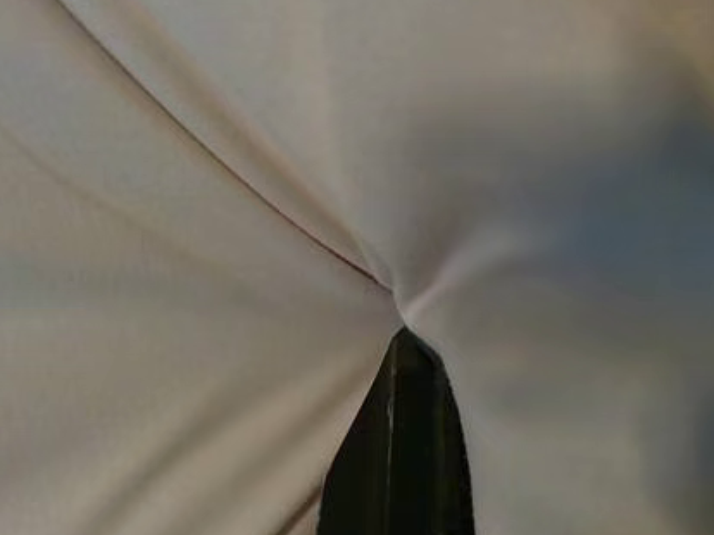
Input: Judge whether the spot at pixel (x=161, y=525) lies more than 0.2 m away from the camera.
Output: no
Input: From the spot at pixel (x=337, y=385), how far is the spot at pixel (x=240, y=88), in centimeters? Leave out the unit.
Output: 4.4
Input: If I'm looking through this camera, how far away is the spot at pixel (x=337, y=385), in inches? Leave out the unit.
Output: 4.0
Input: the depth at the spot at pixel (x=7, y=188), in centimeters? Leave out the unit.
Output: 10.2
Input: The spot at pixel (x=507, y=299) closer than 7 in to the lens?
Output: yes
